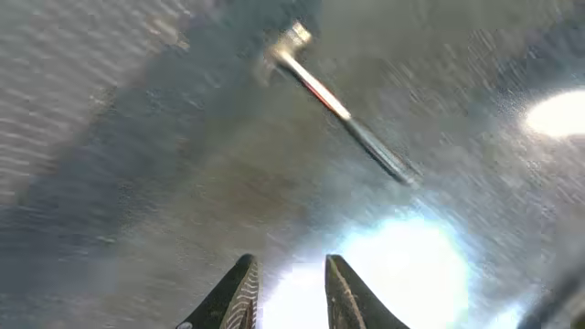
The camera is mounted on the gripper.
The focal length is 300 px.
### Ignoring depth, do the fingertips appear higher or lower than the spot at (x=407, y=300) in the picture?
higher

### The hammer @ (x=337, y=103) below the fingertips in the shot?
no

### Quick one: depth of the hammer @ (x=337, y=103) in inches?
11.5 inches

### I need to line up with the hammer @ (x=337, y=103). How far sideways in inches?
right by 1.6 inches

